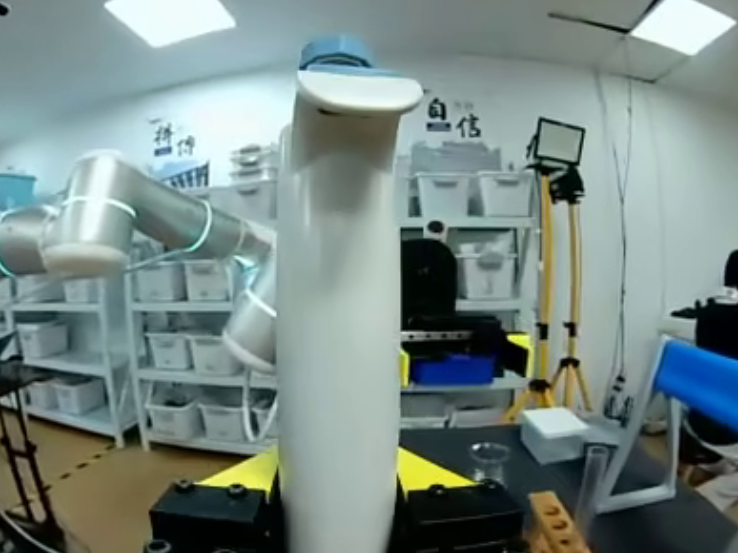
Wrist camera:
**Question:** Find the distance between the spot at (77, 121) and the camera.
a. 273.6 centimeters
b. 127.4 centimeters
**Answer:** a.

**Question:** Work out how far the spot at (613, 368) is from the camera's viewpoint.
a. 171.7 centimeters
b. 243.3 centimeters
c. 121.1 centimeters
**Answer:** b.

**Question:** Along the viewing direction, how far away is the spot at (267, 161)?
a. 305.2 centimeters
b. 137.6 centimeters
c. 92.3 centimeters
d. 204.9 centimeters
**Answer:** d.

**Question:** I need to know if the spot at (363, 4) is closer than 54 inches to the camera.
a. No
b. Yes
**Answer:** a.

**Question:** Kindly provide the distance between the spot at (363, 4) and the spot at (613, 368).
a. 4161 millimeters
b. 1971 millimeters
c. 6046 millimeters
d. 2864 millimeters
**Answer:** d.

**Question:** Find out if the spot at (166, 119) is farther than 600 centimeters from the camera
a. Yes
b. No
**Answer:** b.

